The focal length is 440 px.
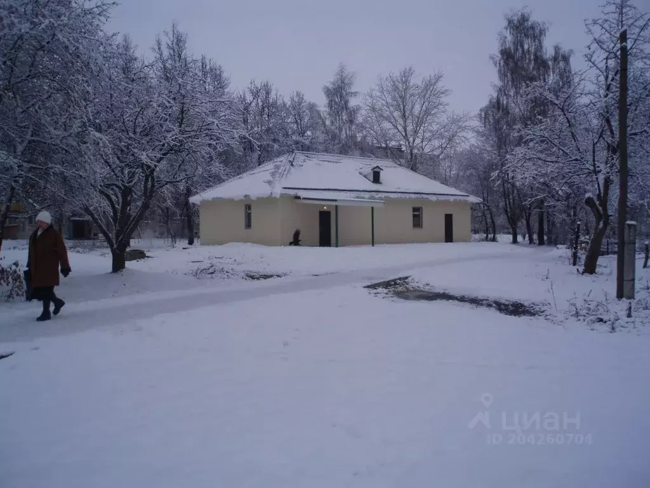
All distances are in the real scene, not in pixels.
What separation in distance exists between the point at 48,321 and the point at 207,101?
7.03 metres

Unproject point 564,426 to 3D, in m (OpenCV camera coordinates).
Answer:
(1.98, 1.50, 3.62)

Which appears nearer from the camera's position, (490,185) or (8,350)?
(8,350)

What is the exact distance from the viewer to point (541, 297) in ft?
30.0

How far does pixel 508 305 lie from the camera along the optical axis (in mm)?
8664

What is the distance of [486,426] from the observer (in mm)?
3594

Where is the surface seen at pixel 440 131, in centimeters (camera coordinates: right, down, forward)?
(1001, -974, 3819)

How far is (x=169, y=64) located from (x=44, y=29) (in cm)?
593

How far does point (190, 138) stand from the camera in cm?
1195

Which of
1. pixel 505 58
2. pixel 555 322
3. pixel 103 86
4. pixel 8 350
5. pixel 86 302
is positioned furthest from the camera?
pixel 505 58

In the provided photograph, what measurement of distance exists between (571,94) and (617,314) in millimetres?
8372

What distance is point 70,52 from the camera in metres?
8.85

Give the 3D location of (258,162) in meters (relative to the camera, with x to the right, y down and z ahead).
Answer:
(-5.37, -6.60, 35.56)

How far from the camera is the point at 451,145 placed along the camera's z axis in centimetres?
3853

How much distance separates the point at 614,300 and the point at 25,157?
40.9 feet

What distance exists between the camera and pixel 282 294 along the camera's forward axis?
976 cm

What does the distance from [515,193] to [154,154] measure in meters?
30.1

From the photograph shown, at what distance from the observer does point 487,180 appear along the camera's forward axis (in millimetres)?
36781

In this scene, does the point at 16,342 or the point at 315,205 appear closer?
the point at 16,342

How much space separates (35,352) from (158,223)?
136 ft

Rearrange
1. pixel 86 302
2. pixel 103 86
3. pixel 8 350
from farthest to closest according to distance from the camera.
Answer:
pixel 103 86
pixel 86 302
pixel 8 350

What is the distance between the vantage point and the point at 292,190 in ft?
77.7

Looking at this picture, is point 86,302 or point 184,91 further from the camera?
point 184,91
